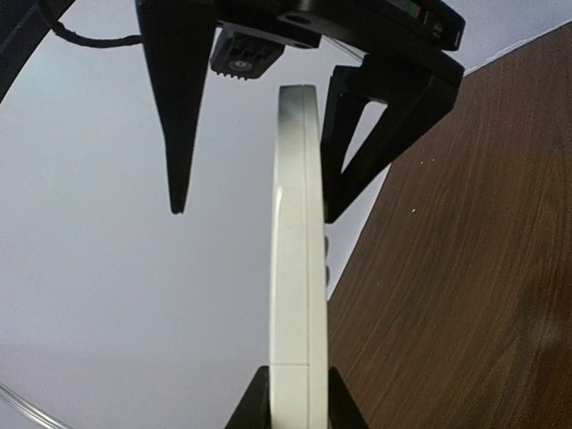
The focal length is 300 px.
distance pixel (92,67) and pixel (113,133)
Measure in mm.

It's about 196 mm.

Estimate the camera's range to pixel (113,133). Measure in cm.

The camera is 56.0 cm from pixel (113,133).

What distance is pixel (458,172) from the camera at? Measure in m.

0.422 m or so.

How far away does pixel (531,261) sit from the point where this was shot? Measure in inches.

I'd estimate 9.4 in.

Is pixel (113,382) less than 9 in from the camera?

nope

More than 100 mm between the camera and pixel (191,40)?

nope

